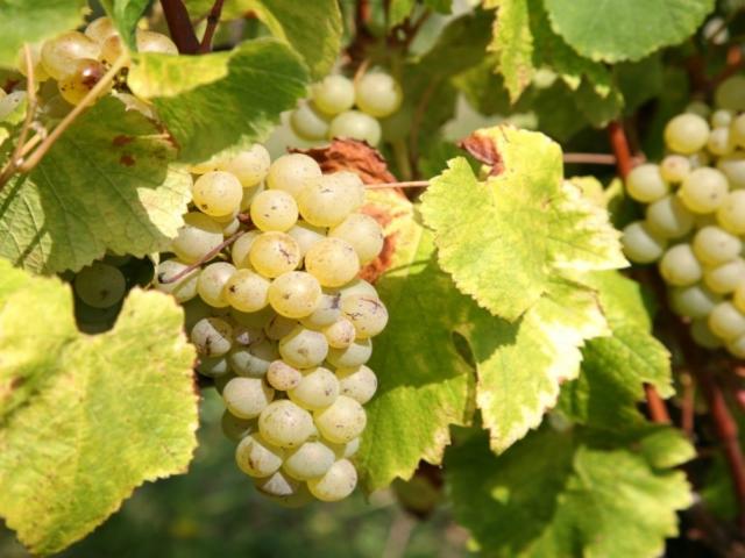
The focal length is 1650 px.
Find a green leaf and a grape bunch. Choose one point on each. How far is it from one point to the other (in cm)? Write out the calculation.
Green leaf: pixel (515, 224), depth ≈ 48.6 cm
Grape bunch: pixel (282, 313), depth ≈ 45.2 cm
Gap in the image plane ≈ 7.1 cm
Depth gap = 48.6 - 45.2 = 3.4 cm
Distance = √(gap in the image plane² + depth gap²) = √(7.1² + 3.4²) = 7.9 cm
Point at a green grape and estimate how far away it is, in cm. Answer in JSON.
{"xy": [332, 199], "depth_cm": 46.0}
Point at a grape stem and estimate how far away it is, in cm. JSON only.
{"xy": [204, 258], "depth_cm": 46.1}
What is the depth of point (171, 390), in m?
0.430
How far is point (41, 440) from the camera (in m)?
0.423
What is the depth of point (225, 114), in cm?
43.1
